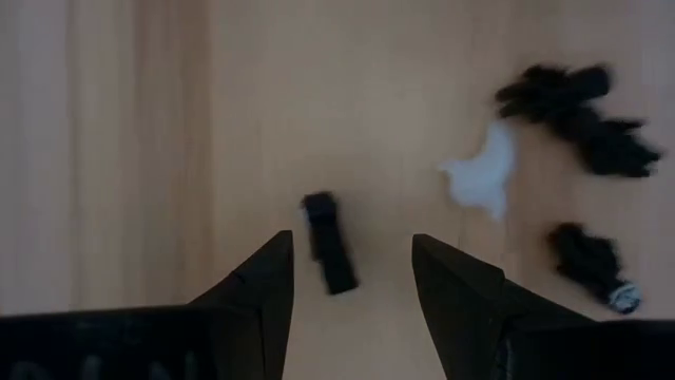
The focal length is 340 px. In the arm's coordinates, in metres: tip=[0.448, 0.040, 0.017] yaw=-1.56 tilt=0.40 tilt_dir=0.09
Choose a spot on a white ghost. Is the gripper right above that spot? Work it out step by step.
White ghost: pixel (477, 174)
Going straight down, the gripper lands at: (369, 248)
Gap right in the image: about 0.038 m
Gap up in the image: about 0.026 m
Image right, in the arm's axes = (cos(yaw), sin(yaw)) = (cos(-1.56), sin(-1.56)) = (0.011, -1.000)
Image up, in the arm's axes = (-sin(yaw), cos(yaw)) = (1.000, 0.011)
Move = gap right * image right + gap up * image up = 0.038 * (0.011, -1.000) + 0.026 * (1.000, 0.011) = (0.026, -0.038) m
Target = tip + move = (0.448, 0.040) + (0.026, -0.038) = (0.474, 0.002) m
Length of the move = sqrt(0.026^2 + (-0.038)^2) = 0.046 m
Lined up (within 0.02 m)? 0.046 >= 0.02, so no
